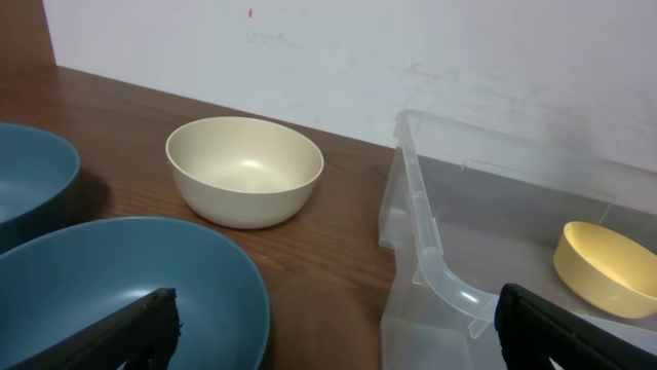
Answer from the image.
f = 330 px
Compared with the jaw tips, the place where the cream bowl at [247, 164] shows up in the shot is higher.
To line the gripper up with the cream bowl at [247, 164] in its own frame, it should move 11 centimeters left and 10 centimeters down.
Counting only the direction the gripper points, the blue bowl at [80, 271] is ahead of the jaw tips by 12 centimeters.
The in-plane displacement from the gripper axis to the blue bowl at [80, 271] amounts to 18 centimeters left and 9 centimeters down.
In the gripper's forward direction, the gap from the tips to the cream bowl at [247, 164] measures 33 centimeters.
